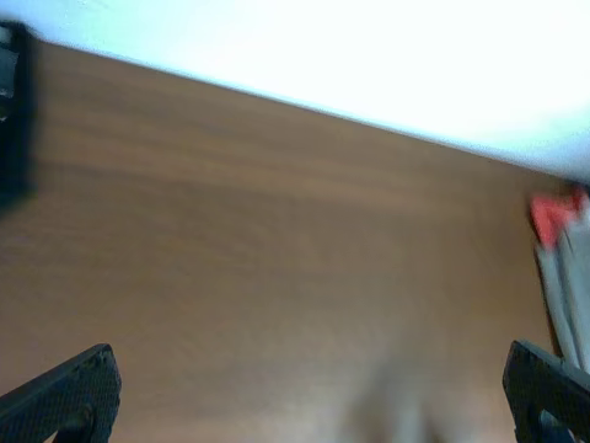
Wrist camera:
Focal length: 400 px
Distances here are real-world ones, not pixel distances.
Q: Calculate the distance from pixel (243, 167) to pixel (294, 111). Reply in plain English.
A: Straight line: 0.129 meters.
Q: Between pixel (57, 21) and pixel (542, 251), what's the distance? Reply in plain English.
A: 0.848 meters or so.
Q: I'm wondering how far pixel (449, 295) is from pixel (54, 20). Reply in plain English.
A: roughly 0.643 meters
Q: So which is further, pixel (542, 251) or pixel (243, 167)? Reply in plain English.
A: The farther one is pixel (542, 251).
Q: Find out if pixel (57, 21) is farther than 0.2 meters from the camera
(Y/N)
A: Y
